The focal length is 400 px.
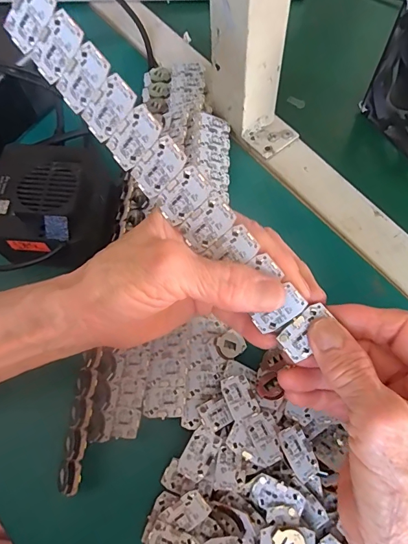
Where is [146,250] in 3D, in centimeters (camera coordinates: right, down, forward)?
(-2.6, -0.9, 18.8)

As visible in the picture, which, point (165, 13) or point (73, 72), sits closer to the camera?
point (73, 72)

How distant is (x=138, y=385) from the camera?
253mm

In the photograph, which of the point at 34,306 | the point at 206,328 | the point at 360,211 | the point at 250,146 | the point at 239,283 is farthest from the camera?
the point at 250,146

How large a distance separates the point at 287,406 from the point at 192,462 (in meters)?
0.07

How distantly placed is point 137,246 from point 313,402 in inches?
4.81

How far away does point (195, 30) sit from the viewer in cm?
43.6

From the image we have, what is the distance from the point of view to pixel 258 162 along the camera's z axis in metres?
0.34

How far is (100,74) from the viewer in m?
0.19

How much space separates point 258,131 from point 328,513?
292mm

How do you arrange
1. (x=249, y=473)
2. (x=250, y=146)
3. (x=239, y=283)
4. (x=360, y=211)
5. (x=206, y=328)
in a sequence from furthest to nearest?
1. (x=250, y=146)
2. (x=360, y=211)
3. (x=206, y=328)
4. (x=249, y=473)
5. (x=239, y=283)

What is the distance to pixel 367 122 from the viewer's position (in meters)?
0.37

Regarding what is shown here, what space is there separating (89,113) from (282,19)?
163 mm

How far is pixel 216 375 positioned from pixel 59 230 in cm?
13.9

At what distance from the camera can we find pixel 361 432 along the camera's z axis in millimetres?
151

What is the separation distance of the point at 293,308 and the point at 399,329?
0.167 feet

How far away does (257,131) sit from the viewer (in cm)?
35.0

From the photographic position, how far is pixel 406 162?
36.6 centimetres

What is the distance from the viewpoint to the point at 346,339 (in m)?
0.18

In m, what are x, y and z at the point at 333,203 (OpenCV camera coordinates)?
(0.107, -0.055, 0.321)

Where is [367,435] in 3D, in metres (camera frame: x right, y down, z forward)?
(0.064, 0.064, 0.149)

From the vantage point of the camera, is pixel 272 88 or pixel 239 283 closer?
pixel 239 283

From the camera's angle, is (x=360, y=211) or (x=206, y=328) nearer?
(x=206, y=328)
